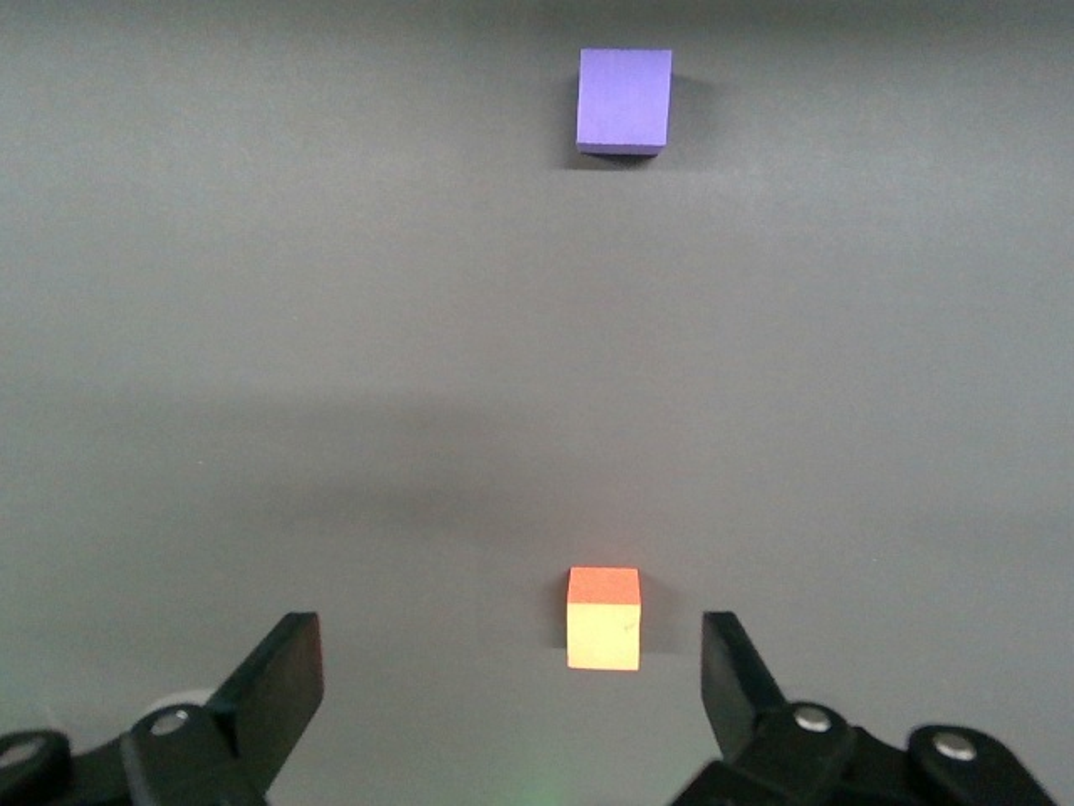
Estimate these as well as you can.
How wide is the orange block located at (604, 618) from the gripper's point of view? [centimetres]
roughly 6.3 centimetres
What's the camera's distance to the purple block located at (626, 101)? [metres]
0.439 metres, roughly.
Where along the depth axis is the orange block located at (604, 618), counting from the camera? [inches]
About 21.4 inches from the camera.
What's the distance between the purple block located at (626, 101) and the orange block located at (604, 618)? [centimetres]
approx 39.9 centimetres
